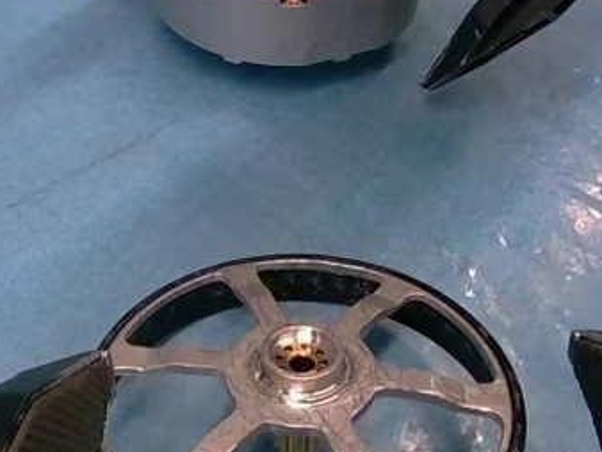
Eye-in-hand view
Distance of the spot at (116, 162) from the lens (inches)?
8.1in or so.
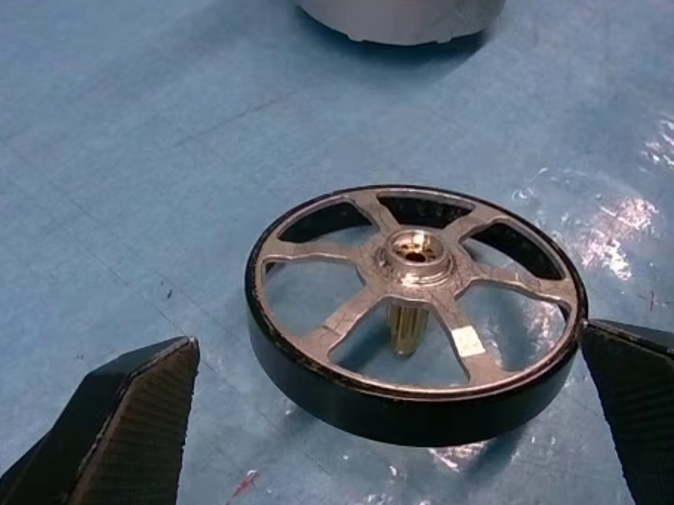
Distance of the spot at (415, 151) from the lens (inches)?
8.2in or so.
